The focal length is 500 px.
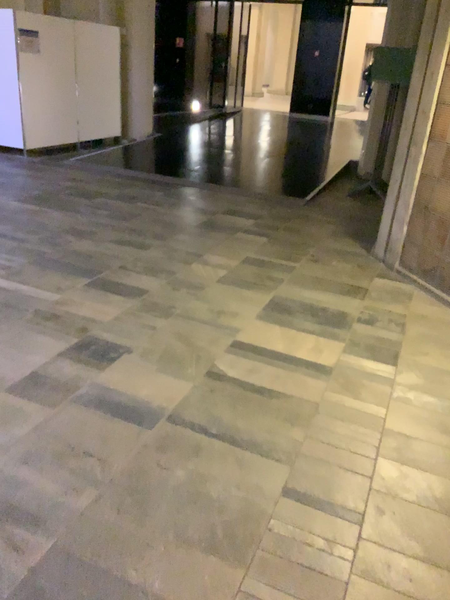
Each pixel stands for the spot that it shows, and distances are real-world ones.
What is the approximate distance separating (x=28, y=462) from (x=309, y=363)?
1.52 meters

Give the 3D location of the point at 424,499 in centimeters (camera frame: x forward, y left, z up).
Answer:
(194, -77, -80)

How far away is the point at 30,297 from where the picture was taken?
10.7 ft

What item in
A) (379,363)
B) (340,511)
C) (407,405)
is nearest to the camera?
(340,511)

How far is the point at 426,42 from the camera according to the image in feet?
12.2

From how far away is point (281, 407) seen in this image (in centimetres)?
240

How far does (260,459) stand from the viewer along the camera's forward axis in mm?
2072

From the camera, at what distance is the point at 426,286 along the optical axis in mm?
3846

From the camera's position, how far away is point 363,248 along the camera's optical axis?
4.67 metres

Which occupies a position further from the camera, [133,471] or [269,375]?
[269,375]

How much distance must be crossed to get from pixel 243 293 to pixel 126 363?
1213 millimetres

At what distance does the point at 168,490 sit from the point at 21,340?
1.37m

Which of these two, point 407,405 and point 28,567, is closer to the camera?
point 28,567

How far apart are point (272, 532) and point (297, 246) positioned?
125 inches

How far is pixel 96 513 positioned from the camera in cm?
176

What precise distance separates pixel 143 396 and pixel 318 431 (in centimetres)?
83

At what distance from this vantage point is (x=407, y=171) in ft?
12.8

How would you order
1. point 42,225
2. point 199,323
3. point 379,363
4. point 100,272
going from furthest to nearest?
1. point 42,225
2. point 100,272
3. point 199,323
4. point 379,363

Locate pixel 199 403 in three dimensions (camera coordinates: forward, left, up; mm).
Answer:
(2387, 118, -521)

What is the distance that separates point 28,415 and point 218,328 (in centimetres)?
125

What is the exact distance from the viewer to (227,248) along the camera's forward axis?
14.5ft

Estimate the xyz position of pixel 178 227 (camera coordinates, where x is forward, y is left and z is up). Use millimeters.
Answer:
(4879, 446, 641)
